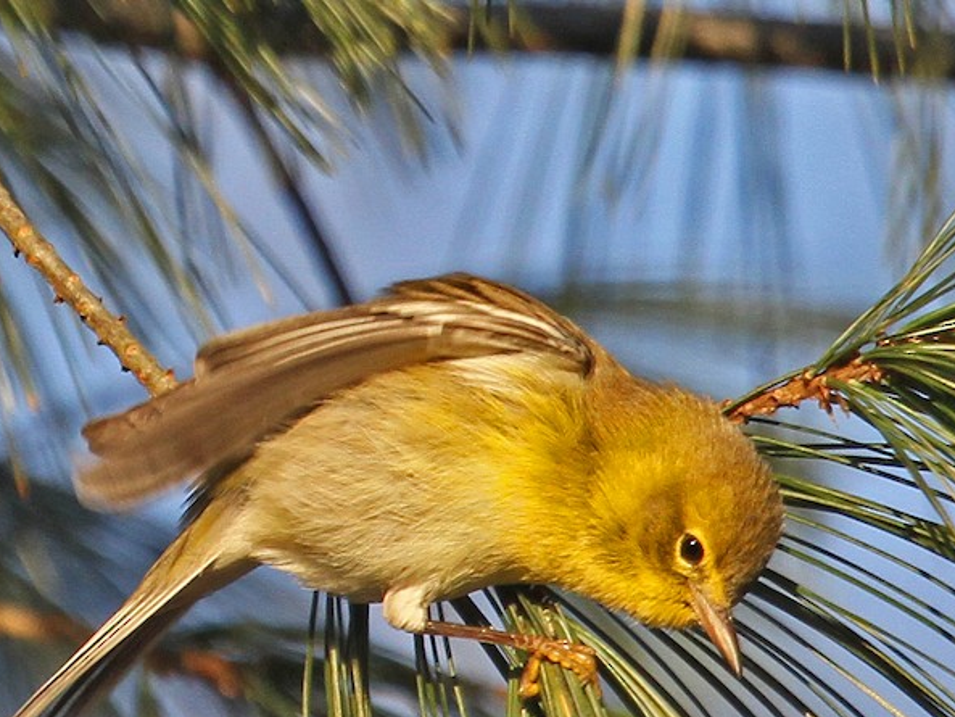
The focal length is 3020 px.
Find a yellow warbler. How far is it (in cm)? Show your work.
Location: (429, 477)
Edge pixels: (81, 495), (759, 461)
Apparent size = √((759 − 81)² + (495 − 461)²) = 679 px
Actual size ≈ 8.8 cm
Distance = focal length × actual size ÷ apparent size = 3020 × 8.8 ÷ 679 = 39.1 cm
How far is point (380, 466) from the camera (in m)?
0.40
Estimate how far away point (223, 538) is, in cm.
39.7
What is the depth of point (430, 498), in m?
0.40
